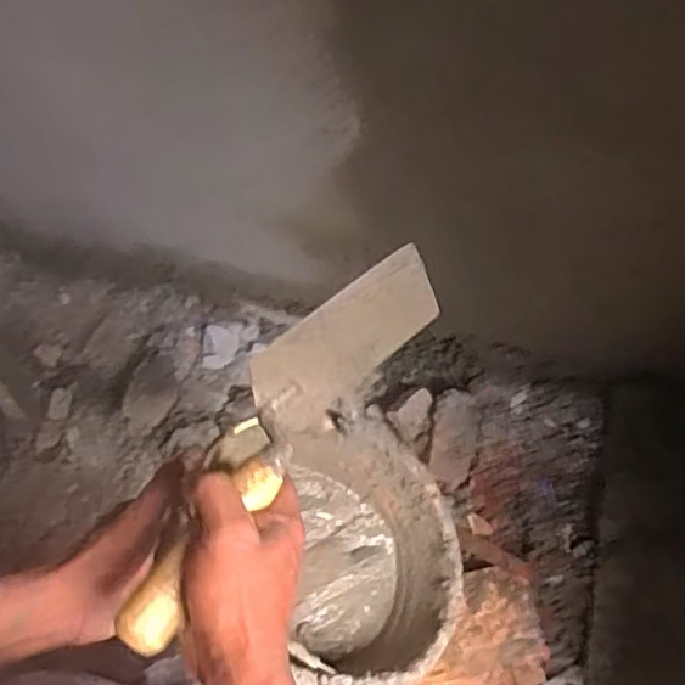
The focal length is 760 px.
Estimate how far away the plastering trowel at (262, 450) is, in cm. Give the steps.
Edge pixels: (420, 252), (116, 628)
Real size ≈ 29.4 cm
Apparent size = √((420 - 116)² + (628 - 252)²) = 484 px
Depth = focal length · real size / apparent size = 760 · 29.4 / 484 = 46.2 cm
